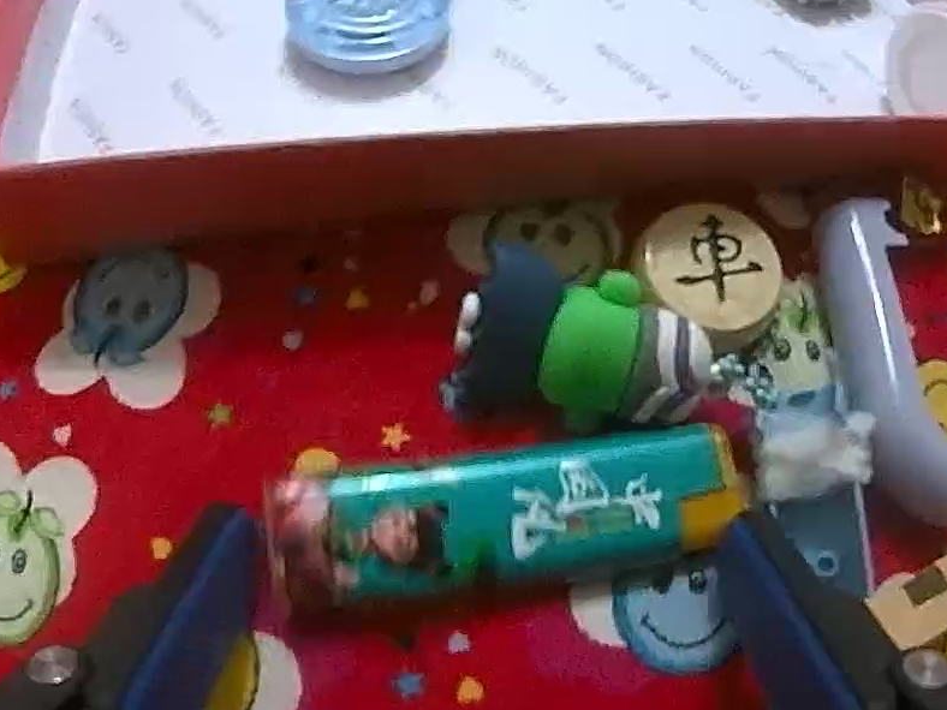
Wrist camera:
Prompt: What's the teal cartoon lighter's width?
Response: The breadth of the teal cartoon lighter is about 0.021 meters.

